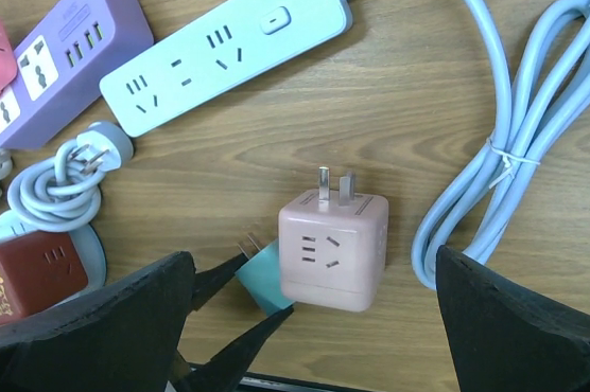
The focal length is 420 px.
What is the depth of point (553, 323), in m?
0.081
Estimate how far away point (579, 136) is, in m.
0.232
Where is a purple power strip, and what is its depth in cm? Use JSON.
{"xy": [96, 30], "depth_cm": 26.4}
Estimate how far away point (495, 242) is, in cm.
22.0
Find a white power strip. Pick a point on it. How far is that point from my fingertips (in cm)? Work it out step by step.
Where the fingertips would meet: at (313, 259), depth ≈ 14.9 cm
White power strip: at (294, 11), depth ≈ 23.0 cm
Forward = object depth − fingertip depth = 23.0 − 14.9 = 8.1 cm
Right of the fingertips ≈ -1.3 cm
Down from the fingertips ≈ -12.6 cm
Total distance = √(forward² + right² + down²) = √(8.1² + (-1.3)² + (-12.6)²) = 15.0 cm
